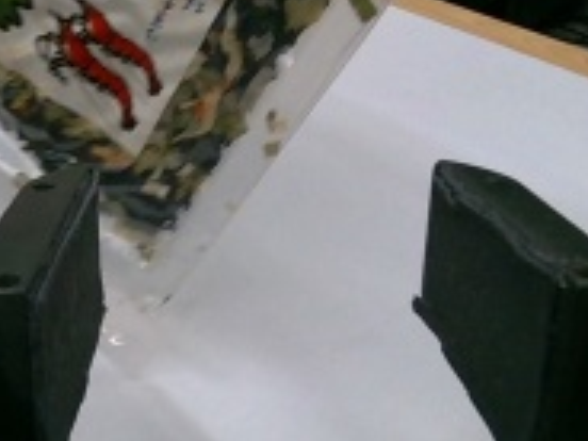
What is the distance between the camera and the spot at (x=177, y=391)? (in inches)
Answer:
11
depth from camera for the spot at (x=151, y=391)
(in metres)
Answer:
0.27
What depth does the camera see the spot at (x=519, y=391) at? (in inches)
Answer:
3
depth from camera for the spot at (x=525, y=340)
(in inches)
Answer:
3
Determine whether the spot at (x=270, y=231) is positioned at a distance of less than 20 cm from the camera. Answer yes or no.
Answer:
no
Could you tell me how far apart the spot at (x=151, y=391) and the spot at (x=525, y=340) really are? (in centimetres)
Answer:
21
